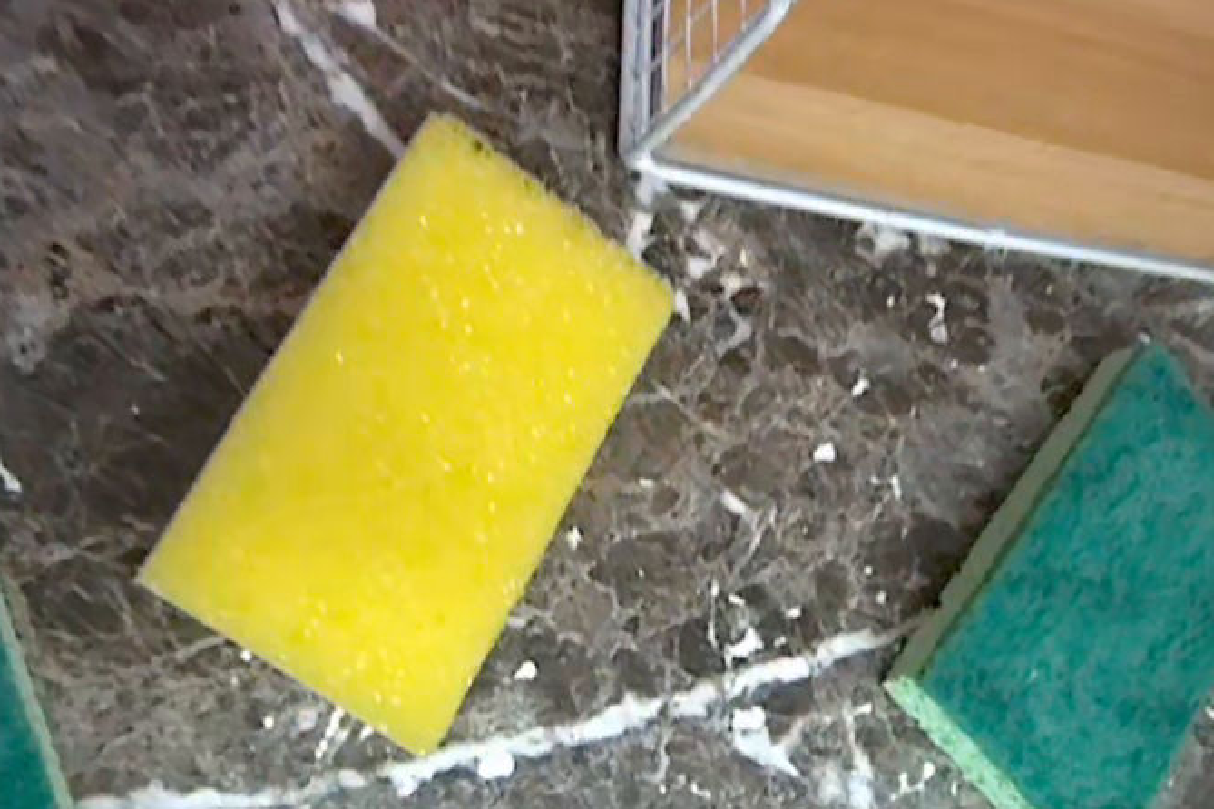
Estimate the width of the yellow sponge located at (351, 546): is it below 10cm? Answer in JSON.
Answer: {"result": true}
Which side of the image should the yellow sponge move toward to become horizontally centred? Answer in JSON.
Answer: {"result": "right"}
